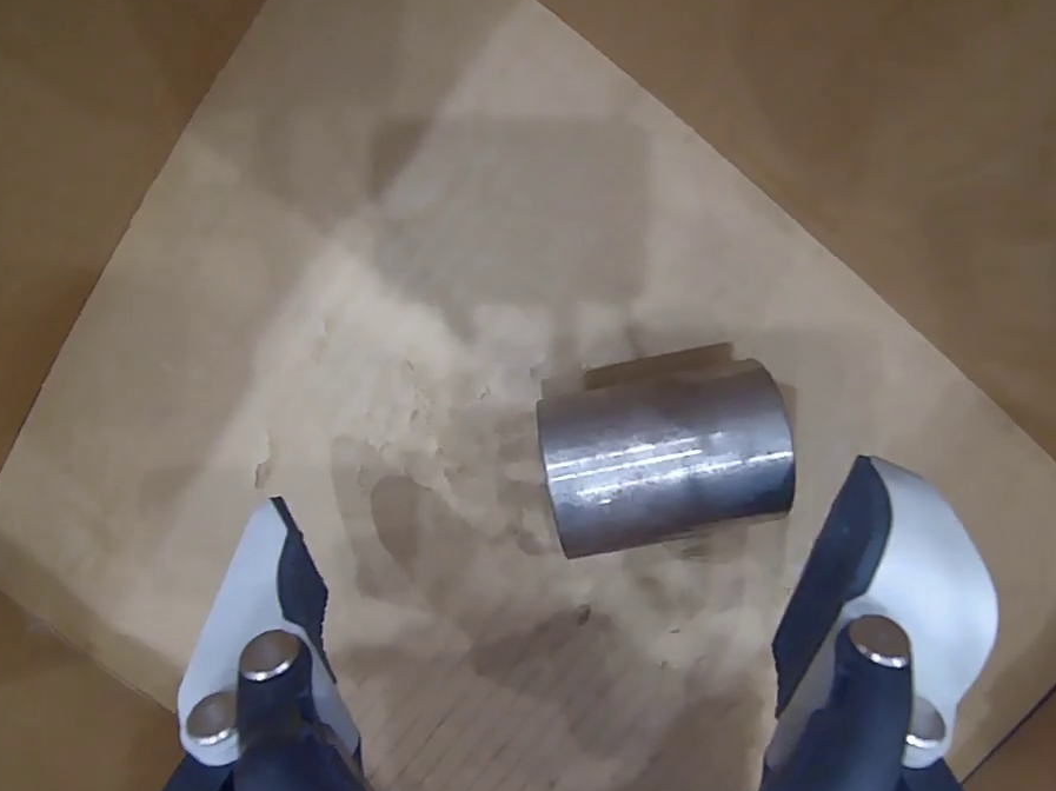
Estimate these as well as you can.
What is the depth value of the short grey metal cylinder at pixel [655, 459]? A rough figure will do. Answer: approx. 12 centimeters
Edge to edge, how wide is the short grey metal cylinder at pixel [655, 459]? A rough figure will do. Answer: approx. 3 centimeters
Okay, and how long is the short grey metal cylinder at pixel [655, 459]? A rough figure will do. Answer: approx. 5 centimeters
